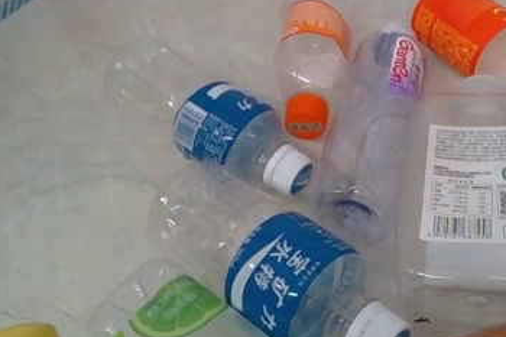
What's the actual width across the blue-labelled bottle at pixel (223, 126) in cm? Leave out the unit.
5.6

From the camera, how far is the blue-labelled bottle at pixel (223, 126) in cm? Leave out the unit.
36.8

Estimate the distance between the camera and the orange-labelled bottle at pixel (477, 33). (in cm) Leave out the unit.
39.7

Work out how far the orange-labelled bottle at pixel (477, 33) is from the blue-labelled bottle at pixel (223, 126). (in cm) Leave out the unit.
18.6

